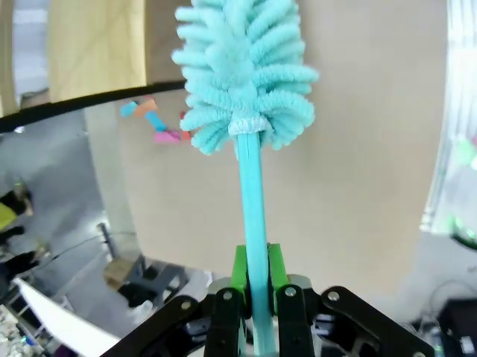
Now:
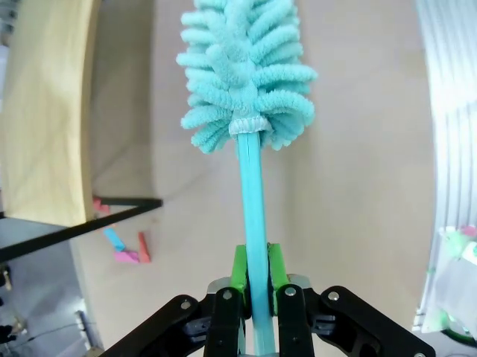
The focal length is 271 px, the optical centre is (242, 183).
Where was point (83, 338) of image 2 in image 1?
[104, 250]
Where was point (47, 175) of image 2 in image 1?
[105, 52]
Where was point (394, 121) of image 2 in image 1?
[411, 23]
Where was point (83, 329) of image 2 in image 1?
[104, 241]
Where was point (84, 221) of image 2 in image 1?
[144, 84]
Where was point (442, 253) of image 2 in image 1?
[452, 156]
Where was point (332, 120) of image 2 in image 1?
[358, 14]
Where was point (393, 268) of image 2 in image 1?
[408, 150]
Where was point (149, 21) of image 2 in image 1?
out of view
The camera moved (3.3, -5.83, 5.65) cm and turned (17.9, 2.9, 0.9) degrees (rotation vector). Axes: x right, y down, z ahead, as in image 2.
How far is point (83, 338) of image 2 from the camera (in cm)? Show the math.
Same point in image 1: (104, 250)
Lens distortion: too large to triangulate
Estimated depth ≈ 169.4 cm
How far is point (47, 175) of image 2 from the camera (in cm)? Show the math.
Same point in image 1: (105, 52)
Lens distortion: too large to triangulate
Estimated depth ≈ 24.9 cm
